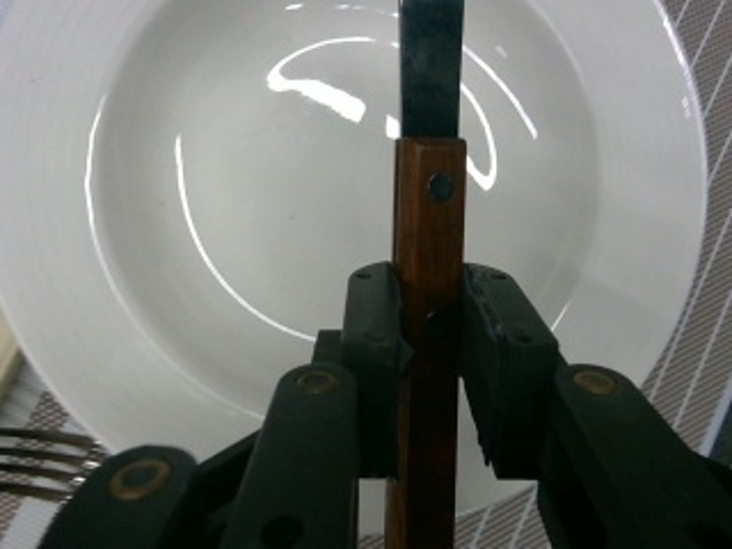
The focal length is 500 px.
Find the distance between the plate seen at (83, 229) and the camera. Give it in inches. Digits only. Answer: 5.7
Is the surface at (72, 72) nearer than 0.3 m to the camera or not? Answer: yes
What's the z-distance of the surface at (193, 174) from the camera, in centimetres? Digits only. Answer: 16.7
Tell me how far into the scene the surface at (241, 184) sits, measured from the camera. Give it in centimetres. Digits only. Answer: 17.0
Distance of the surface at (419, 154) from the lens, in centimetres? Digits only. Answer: 8.2
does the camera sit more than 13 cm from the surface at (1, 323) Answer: yes
